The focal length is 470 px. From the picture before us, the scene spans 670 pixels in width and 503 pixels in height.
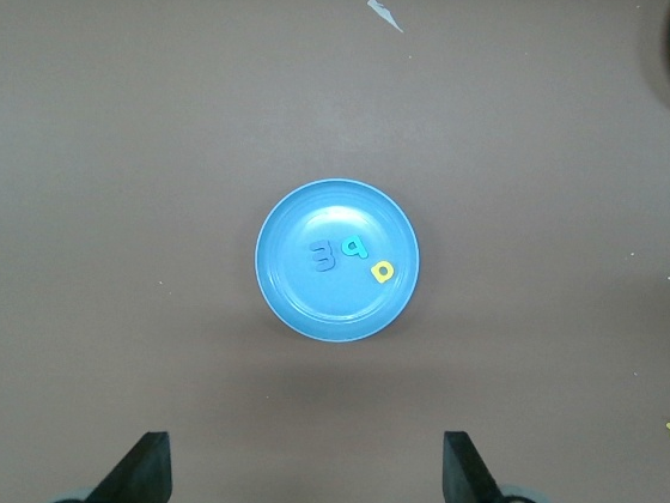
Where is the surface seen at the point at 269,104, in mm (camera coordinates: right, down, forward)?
(-79, -178, 569)

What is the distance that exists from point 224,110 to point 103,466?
496 millimetres

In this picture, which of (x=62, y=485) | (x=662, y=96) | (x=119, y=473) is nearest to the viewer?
(x=119, y=473)

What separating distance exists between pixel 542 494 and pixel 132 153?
0.686m

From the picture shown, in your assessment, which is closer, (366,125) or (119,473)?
(119,473)

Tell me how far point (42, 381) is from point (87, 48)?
430 millimetres

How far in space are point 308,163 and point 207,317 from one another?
0.767ft

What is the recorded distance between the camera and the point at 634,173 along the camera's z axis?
1.840 ft

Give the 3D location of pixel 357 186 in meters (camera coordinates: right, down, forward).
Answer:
(0.026, -0.077, 0.550)

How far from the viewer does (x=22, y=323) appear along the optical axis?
1.974 ft

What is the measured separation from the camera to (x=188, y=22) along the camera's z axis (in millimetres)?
565

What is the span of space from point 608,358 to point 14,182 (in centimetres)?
78.6

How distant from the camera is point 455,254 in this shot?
57.6 centimetres

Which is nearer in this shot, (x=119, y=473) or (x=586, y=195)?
(x=119, y=473)

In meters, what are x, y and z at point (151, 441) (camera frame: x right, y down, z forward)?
(-0.056, 0.058, 0.139)

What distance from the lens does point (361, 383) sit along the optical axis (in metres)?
0.592

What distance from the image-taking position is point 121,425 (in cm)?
60.8

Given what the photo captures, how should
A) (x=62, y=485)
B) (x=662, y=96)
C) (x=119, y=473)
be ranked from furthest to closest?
1. (x=62, y=485)
2. (x=662, y=96)
3. (x=119, y=473)

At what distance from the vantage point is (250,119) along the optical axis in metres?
0.571

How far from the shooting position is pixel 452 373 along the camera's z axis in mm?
587

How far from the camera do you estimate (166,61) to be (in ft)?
1.867

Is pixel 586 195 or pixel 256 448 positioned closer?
pixel 586 195

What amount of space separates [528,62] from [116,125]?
0.506 m
